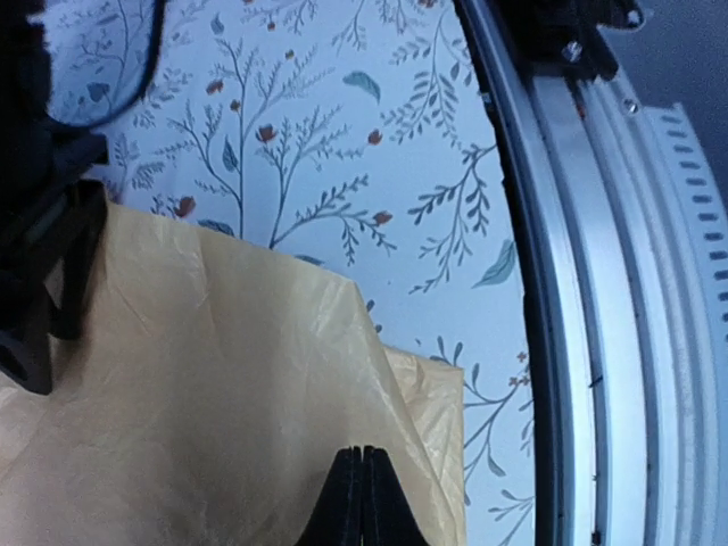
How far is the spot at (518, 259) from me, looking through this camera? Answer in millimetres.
approx. 159mm
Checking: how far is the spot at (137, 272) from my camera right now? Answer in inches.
approx. 6.2in
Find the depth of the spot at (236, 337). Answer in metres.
approx. 0.150m
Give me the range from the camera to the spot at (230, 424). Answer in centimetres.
approx. 14.2cm
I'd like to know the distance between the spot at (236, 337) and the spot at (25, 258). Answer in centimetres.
approx. 8.7cm
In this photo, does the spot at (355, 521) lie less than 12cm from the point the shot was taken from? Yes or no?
yes
